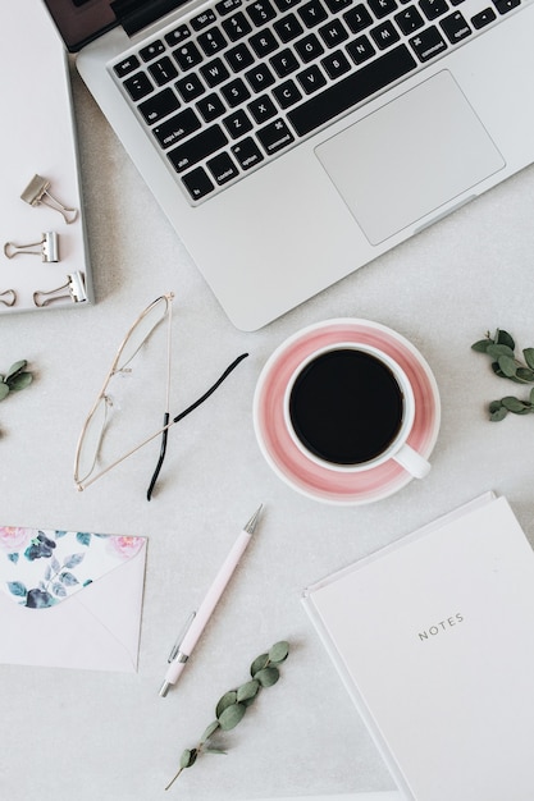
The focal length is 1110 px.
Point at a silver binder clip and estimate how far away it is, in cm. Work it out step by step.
Location: (46, 198)
Edges: (28, 184), (74, 219)
Apparent span = sqrt((74 - 28)^2 + (219 - 184)^2) = 58 px
Actual span ≈ 3.8 cm
Depth = focal length * actual span / apparent span = 1110 * 3.8 / 58 = 72.7 cm
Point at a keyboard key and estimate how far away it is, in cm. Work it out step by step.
Location: (351, 90)
Edges: (292, 124), (410, 54)
Apparent span = sqrt((410 - 292)^2 + (124 - 54)^2) = 137 px
Actual span ≈ 9.0 cm
Depth = focal length * actual span / apparent span = 1110 * 9.0 / 137 = 72.9 cm
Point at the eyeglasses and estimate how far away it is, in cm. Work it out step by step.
Location: (105, 401)
Edges: (85, 488), (172, 296)
Apparent span = sqrt((172 - 85)^2 + (488 - 296)^2) = 211 px
Actual span ≈ 14.6 cm
Depth = focal length * actual span / apparent span = 1110 * 14.6 / 211 = 76.8 cm
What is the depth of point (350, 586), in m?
0.730
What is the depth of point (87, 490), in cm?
76.7
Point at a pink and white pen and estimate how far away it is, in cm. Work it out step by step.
Location: (206, 608)
Edges: (160, 695), (260, 506)
Apparent span = sqrt((260 - 160)^2 + (695 - 506)^2) = 214 px
Actual span ≈ 14.5 cm
Depth = focal length * actual span / apparent span = 1110 * 14.5 / 214 = 75.2 cm
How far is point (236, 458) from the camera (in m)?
0.766
